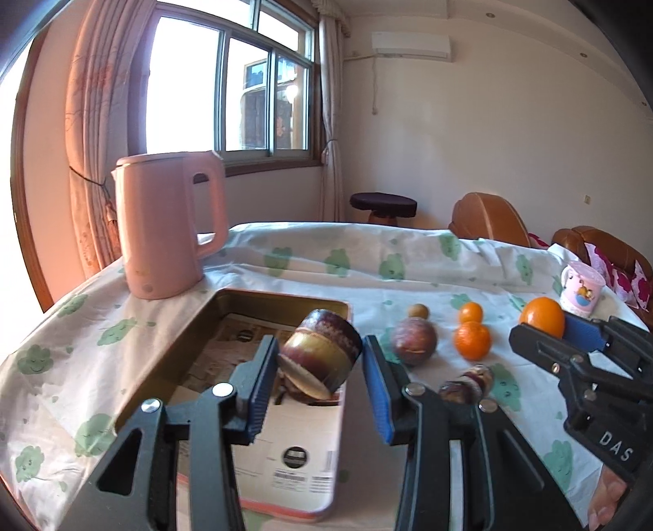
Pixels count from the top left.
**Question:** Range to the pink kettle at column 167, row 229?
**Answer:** 30.7 cm

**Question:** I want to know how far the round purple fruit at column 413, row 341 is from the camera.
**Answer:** 21.5 cm

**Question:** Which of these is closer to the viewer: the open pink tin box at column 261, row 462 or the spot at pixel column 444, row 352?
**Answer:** the open pink tin box at column 261, row 462

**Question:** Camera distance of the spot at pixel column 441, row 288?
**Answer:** 36.4 cm

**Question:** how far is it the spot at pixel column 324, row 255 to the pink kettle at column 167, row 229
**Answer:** 25.2 cm

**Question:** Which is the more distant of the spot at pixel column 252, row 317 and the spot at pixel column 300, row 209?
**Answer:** the spot at pixel column 300, row 209

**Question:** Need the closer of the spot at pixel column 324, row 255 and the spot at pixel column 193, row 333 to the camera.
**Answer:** the spot at pixel column 193, row 333

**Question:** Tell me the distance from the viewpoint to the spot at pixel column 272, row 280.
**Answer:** 37.7 cm

